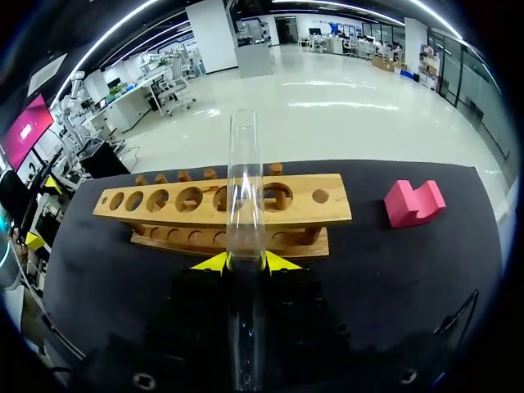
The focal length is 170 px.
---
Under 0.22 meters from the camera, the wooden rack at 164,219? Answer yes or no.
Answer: yes
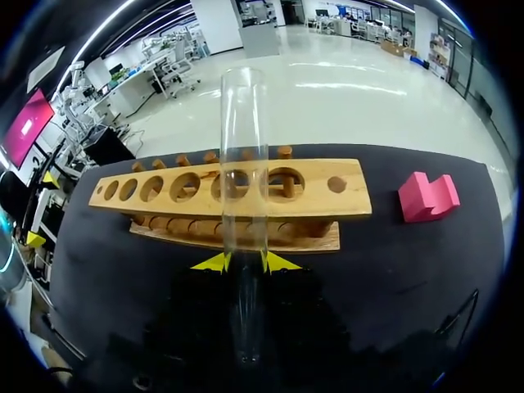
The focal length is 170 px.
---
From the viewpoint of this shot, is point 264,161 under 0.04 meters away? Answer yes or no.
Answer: no
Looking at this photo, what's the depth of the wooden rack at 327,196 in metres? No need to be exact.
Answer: 0.08 meters
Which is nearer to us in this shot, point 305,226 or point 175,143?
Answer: point 305,226
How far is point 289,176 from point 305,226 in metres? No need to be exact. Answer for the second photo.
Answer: 0.07 meters
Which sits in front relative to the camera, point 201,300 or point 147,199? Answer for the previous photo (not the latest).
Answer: point 201,300
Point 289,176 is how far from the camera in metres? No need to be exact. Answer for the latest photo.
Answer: 0.10 meters
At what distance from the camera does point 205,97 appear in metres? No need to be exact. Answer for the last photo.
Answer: 2.11 meters
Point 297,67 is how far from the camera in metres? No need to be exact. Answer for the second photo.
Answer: 2.18 meters
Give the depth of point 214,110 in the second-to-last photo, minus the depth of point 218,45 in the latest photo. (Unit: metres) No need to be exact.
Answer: -1.01 meters
